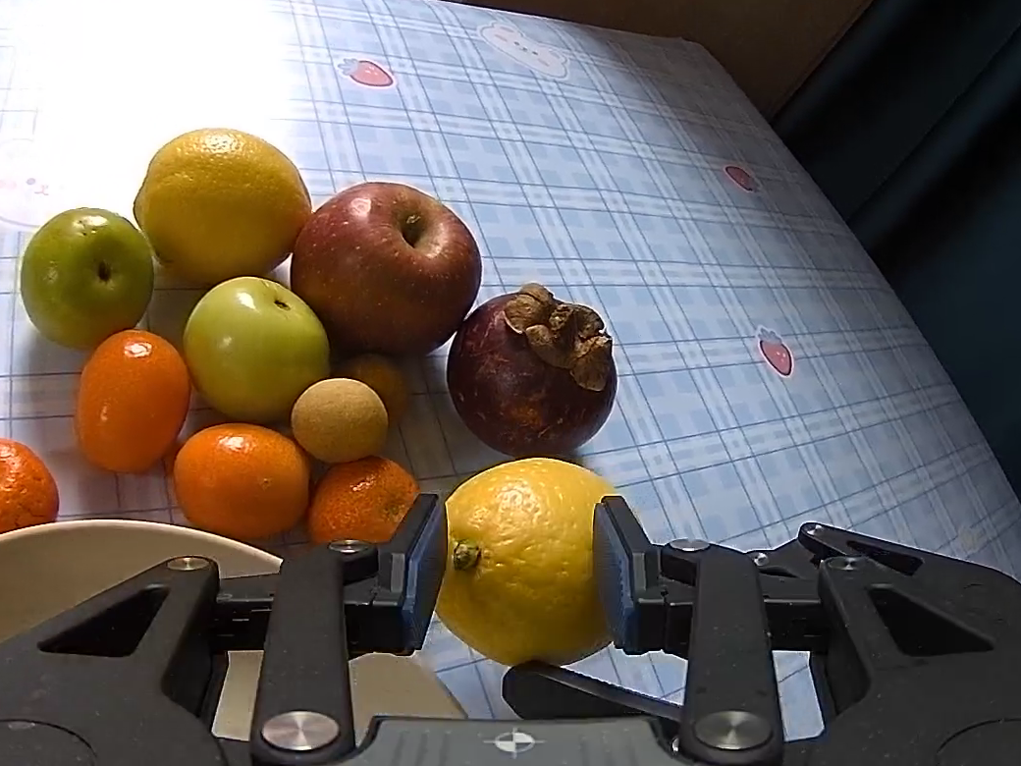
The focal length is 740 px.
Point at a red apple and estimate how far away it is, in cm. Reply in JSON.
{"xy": [386, 266], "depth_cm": 23.0}
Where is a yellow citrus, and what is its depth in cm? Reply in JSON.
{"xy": [517, 594], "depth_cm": 15.3}
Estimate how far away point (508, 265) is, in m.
0.335
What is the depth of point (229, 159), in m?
0.225
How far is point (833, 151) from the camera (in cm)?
64.3
